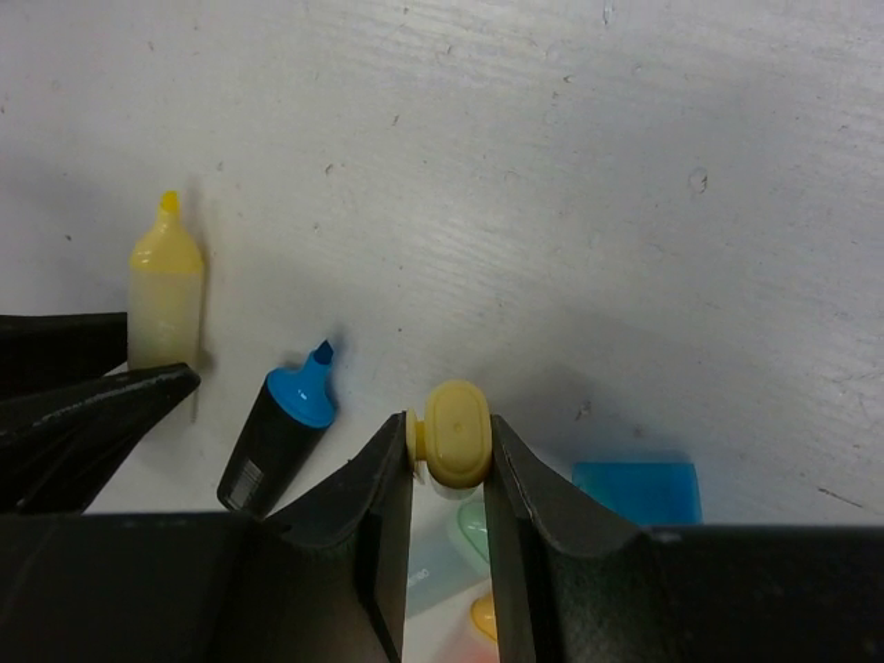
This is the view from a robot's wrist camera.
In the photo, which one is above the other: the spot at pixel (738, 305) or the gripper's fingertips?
the spot at pixel (738, 305)
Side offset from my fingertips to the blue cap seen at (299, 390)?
left by 4.8 cm
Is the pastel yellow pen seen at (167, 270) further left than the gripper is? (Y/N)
Y
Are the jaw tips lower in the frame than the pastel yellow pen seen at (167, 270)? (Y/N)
Y
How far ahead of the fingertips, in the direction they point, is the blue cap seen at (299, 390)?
1.8 cm
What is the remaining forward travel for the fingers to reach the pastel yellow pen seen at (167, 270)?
5.3 cm
